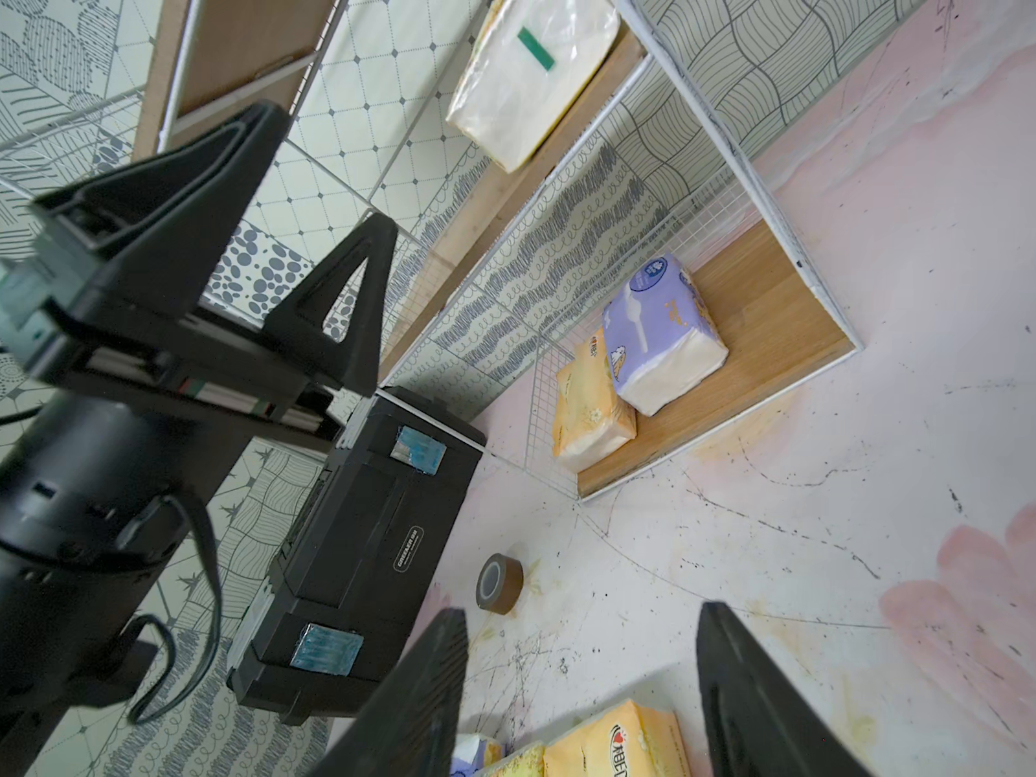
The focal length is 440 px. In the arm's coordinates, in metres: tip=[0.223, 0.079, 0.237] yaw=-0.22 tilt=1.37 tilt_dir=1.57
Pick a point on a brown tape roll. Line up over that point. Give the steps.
Brown tape roll: pixel (500, 581)
Going straight down, the gripper lands at: (934, 762)
Gap right in the image ≈ -0.333 m
Gap up in the image ≈ 0.170 m
Image right, in the arm's axes = (cos(yaw), sin(yaw)) = (cos(-0.22), sin(-0.22)) = (0.976, -0.218)
Image up, in the arm's axes = (-sin(yaw), cos(yaw)) = (0.218, 0.976)
Move = gap right × image right + gap up × image up = -0.333 × (0.976, -0.218) + 0.170 × (0.218, 0.976) = (-0.288, 0.239) m
Target = tip + move = (0.223, 0.079) + (-0.288, 0.239) = (-0.065, 0.318) m
Length of the move = √((-0.288)² + 0.239²) = 0.374 m
Lined up to begin with (within 0.02 m)? 0.374 ≥ 0.02, so no
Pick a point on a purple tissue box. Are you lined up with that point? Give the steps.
Purple tissue box: pixel (662, 337)
Going straight down, the gripper lands at: (934, 762)
Gap right in the image ≈ -0.051 m
Gap up in the image ≈ 0.273 m
Image right, in the arm's axes = (cos(yaw), sin(yaw)) = (cos(-0.22), sin(-0.22)) = (0.976, -0.218)
Image up, in the arm's axes = (-sin(yaw), cos(yaw)) = (0.218, 0.976)
Move = gap right × image right + gap up × image up = -0.051 × (0.976, -0.218) + 0.273 × (0.218, 0.976) = (0.010, 0.278) m
Target = tip + move = (0.223, 0.079) + (0.010, 0.278) = (0.233, 0.357) m
Length of the move = √(0.010² + 0.278²) = 0.278 m
Lined up (within 0.02 m)? 0.278 ≥ 0.02, so no
